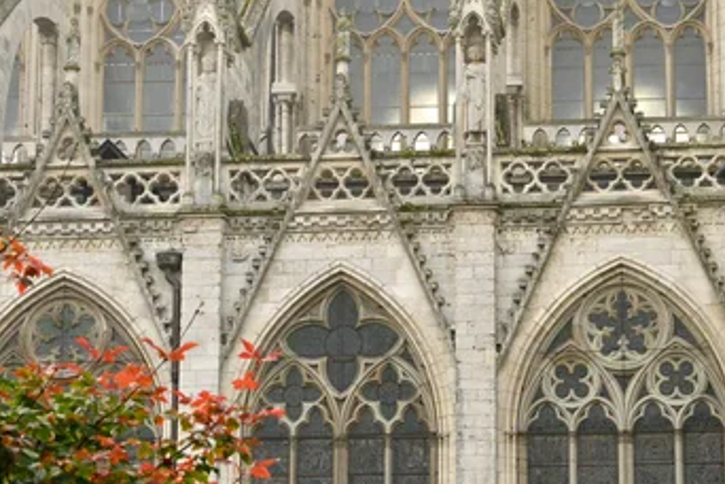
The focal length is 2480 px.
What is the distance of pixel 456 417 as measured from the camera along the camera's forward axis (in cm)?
3029

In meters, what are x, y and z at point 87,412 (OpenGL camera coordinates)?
(-1.88, -1.17, -17.08)

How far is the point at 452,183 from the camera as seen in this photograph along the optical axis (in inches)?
1232

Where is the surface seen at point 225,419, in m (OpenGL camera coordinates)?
(-0.95, -1.23, -17.30)

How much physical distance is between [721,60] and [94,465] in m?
20.3

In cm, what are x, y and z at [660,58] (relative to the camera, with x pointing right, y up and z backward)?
(425, 262, -3531)

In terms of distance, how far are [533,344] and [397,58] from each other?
6.85 m

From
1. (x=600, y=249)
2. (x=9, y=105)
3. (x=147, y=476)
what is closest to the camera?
(x=147, y=476)

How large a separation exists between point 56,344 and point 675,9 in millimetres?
10307

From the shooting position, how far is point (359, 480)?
1213 inches

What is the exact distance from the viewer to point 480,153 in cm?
3116

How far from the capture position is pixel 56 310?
31817 mm

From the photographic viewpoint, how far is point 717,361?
1193 inches

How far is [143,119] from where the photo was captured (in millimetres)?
36245

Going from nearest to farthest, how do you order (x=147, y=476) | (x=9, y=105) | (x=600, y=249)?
(x=147, y=476) → (x=600, y=249) → (x=9, y=105)

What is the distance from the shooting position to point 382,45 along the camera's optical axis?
118 ft

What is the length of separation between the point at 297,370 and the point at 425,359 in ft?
5.39

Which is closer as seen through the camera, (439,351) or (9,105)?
(439,351)

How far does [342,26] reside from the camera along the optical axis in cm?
3233

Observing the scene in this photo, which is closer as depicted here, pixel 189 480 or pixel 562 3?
pixel 189 480

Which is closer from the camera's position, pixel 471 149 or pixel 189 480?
pixel 189 480

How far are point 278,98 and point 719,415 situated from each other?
8438 millimetres

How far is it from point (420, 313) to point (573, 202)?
2.35 metres
